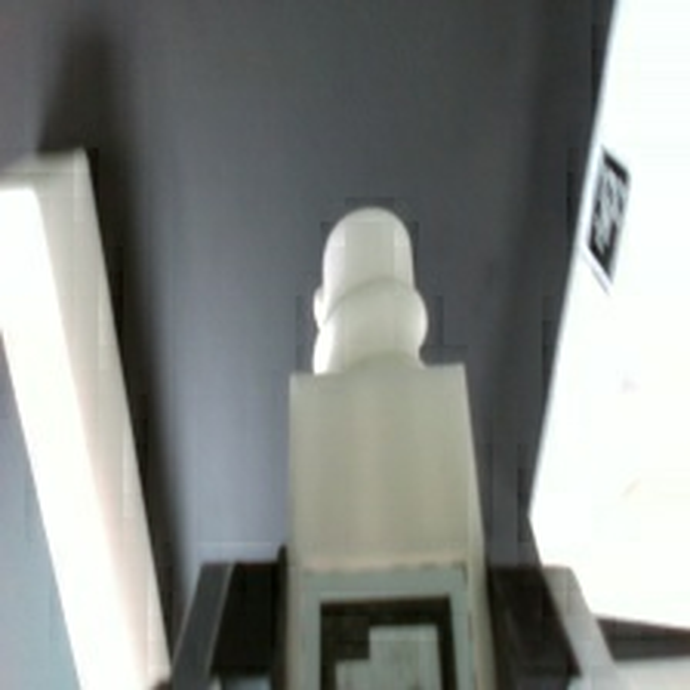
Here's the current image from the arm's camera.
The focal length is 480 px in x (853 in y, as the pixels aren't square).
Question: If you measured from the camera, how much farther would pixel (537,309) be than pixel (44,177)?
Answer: Around 1.0 inches.

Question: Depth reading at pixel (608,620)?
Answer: Around 8.6 inches.

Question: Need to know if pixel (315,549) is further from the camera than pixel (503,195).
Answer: No.

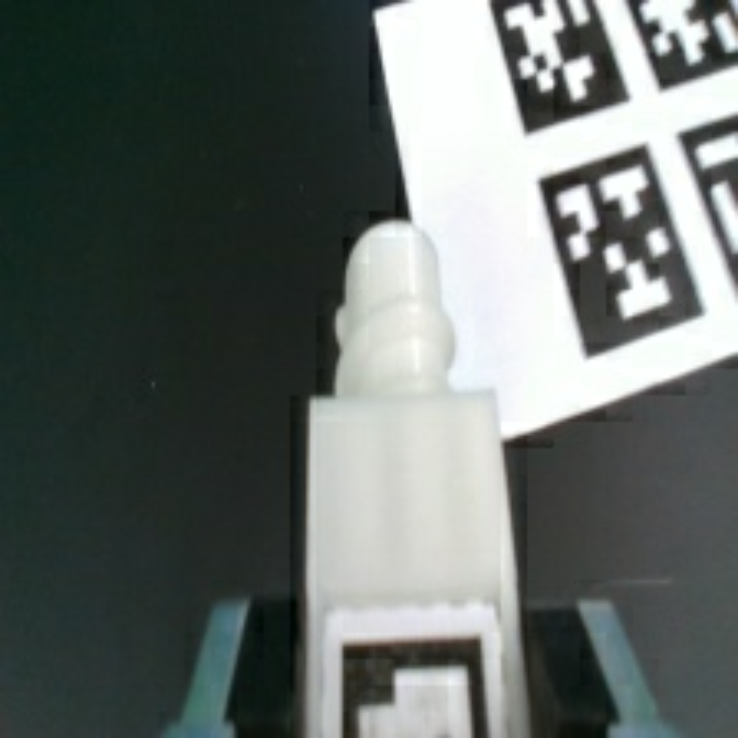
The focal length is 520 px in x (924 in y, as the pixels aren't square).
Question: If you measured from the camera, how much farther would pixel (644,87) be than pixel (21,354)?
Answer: Around 1.3 inches.

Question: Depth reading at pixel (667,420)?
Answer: Around 7.1 inches.

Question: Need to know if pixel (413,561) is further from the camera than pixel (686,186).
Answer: No.

